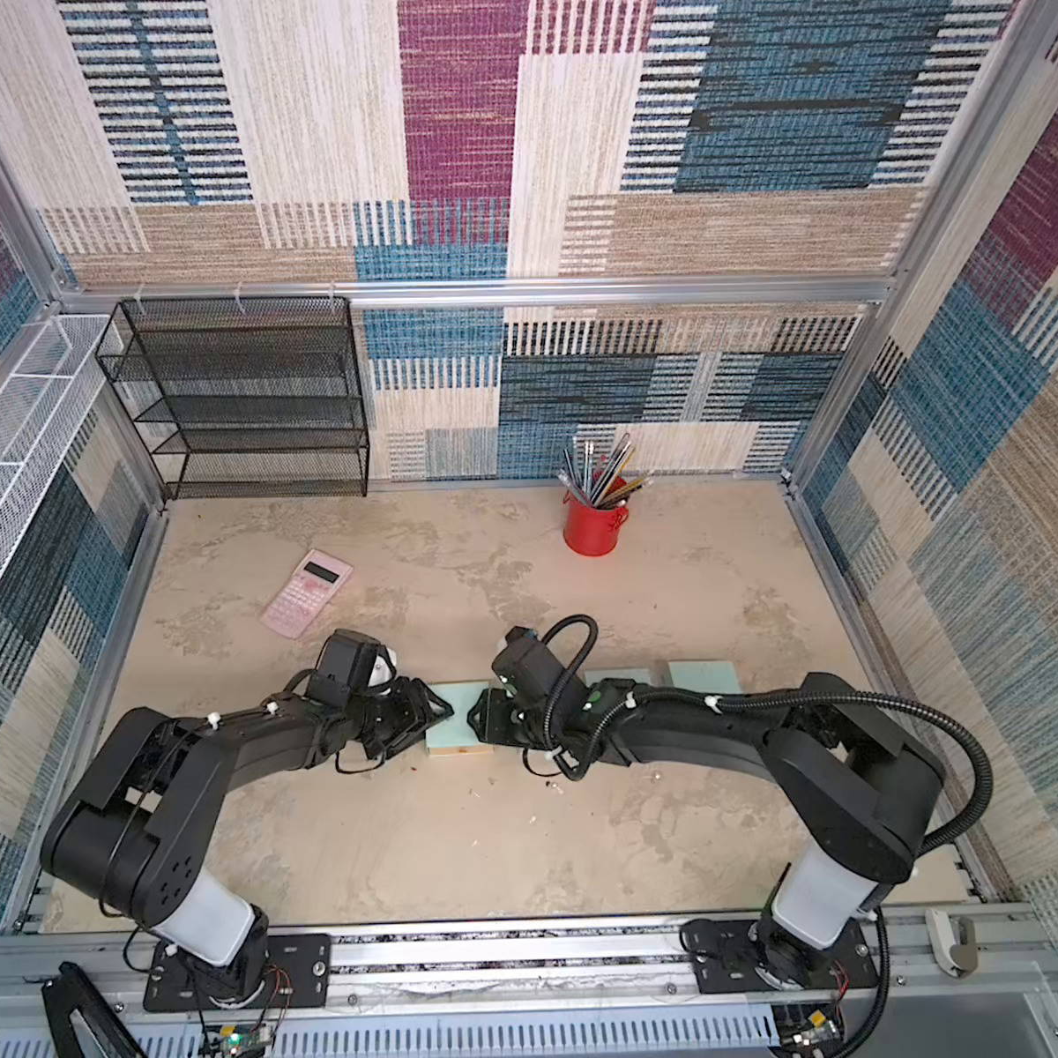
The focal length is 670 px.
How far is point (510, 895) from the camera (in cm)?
80.3
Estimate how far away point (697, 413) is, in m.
1.170
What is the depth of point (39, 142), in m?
0.806
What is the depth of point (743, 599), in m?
1.067
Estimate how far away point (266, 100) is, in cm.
77.1
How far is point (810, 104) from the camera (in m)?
0.793
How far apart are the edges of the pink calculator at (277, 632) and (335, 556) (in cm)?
15.6
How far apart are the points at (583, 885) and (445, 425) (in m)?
0.744
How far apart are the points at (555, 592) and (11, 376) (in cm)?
80.7
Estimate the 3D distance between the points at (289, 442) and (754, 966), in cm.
100.5
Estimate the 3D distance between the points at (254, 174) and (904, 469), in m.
0.986
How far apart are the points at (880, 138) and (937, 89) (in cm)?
6.7
